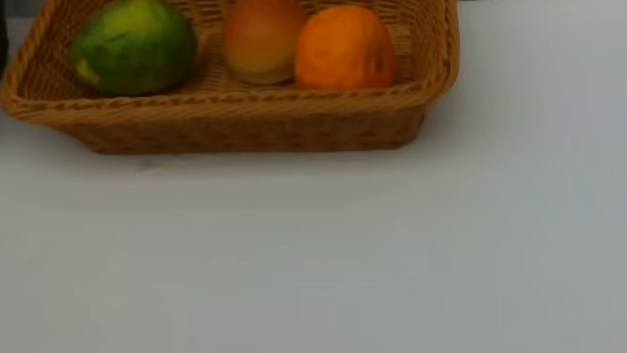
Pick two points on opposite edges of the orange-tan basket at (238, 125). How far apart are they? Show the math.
Real size ≈ 30.0 cm
Opposite edges: (13, 60), (459, 39)
Size in pixels = √((459 − 13)² + (60 − 39)²) = 446 px
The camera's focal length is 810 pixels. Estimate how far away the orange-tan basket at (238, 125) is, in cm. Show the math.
Distance from the camera = focal length × real size / size in pixels = 810 × 30.0 / 446 = 54.5 cm
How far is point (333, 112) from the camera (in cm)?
51.3
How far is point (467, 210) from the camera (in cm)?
52.9
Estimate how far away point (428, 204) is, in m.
0.536
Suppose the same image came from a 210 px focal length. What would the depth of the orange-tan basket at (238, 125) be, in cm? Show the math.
Distance from the camera = focal length × real size / size in pixels = 210 × 30.0 / 446 = 14.1 cm
